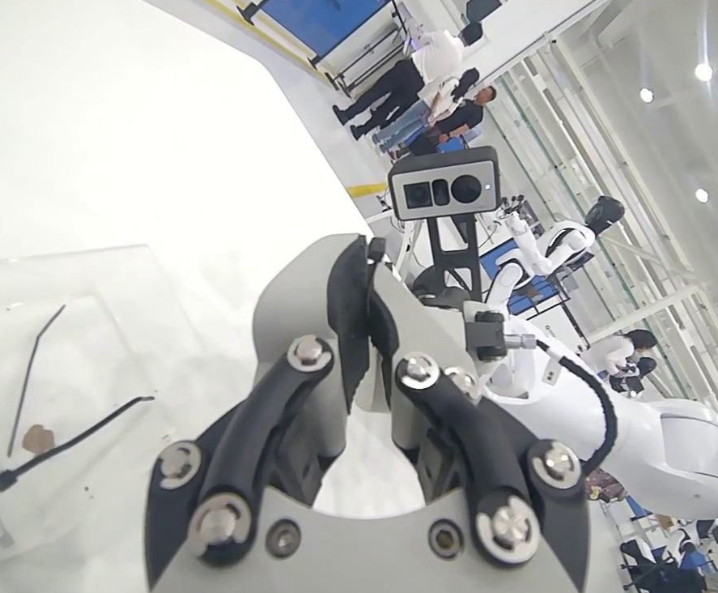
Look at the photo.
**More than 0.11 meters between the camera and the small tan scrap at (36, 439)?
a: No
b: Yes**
b

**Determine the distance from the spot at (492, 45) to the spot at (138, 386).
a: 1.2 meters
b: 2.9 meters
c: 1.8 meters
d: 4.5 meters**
d

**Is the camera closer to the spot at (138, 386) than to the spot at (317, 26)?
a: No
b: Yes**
b

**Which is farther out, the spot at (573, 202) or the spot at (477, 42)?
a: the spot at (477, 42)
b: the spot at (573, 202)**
b

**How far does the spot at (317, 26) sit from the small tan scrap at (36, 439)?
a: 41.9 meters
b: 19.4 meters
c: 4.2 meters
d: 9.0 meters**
c

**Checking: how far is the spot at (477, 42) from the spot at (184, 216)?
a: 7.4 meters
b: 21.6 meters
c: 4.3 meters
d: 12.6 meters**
c

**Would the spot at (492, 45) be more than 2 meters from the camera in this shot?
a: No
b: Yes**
b

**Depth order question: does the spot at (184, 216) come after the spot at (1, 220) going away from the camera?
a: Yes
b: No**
a

